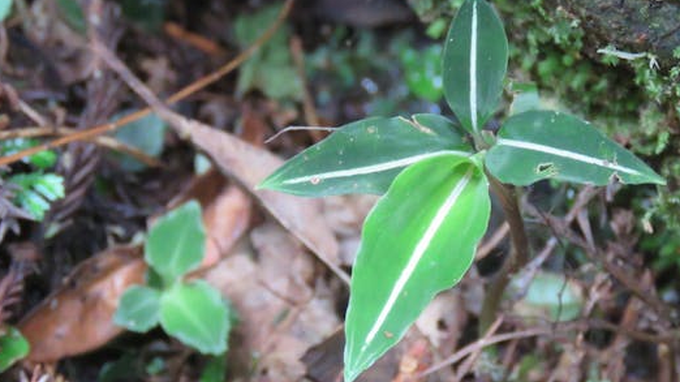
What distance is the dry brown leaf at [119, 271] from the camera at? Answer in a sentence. Seen from the camera, the dry brown leaf at [119, 271] lies at a depth of 30.7 centimetres.
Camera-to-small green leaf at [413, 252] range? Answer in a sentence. The camera sees the small green leaf at [413, 252] at a depth of 22.5 centimetres.
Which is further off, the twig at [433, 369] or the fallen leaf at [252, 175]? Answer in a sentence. Of the pair the twig at [433, 369] and the fallen leaf at [252, 175], the one farther out is the fallen leaf.
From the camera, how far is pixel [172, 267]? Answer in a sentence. From where the picture was taken, pixel [172, 267] is about 29.8 centimetres away.
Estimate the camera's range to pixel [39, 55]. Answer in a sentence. The range from the camera to pixel [39, 55] is 33.1 centimetres.
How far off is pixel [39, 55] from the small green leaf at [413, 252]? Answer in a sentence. Measured in 3D, the distance from the small green leaf at [413, 252] to pixel [39, 55] is 14.6 centimetres.
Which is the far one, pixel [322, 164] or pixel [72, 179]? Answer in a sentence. In this photo, of pixel [322, 164] and pixel [72, 179], the more distant one is pixel [72, 179].
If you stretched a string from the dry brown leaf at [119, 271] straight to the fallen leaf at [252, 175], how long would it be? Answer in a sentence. Taking depth into account, the dry brown leaf at [119, 271] and the fallen leaf at [252, 175] are 3.9 centimetres apart.
